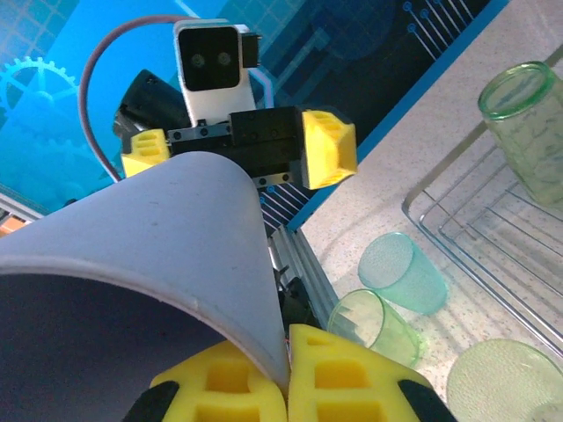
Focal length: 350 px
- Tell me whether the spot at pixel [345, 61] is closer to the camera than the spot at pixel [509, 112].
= no
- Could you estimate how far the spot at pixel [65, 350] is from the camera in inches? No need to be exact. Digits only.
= 4
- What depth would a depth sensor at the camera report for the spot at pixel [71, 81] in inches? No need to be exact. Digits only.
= 26
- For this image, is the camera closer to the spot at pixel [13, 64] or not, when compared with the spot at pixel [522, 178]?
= no
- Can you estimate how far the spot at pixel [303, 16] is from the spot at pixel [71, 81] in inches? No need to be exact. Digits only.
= 18
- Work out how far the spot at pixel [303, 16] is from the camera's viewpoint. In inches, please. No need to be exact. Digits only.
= 27
